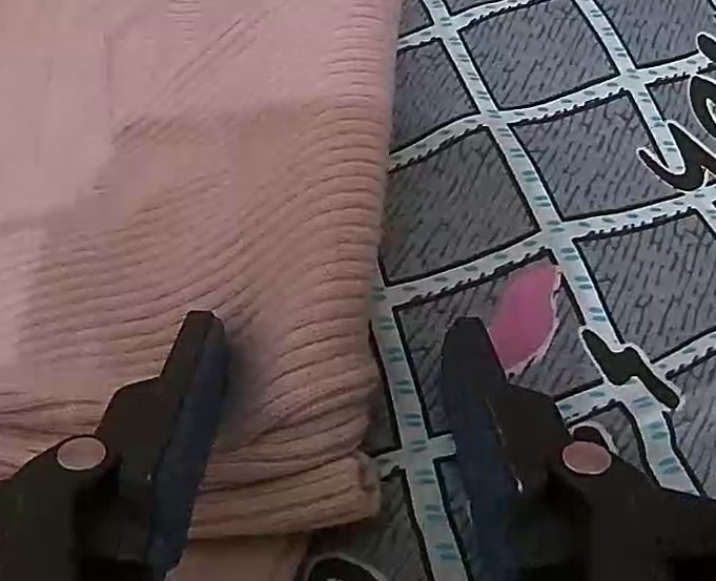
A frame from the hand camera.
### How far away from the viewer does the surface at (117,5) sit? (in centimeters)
Approximately 19.7 centimeters

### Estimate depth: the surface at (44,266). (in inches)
Approximately 5.4 inches

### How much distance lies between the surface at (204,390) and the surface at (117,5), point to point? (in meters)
Approximately 0.162 meters

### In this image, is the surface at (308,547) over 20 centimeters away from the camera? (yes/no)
No

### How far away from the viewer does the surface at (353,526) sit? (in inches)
Approximately 4.3 inches

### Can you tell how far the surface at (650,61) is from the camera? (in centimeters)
Approximately 16.3 centimeters

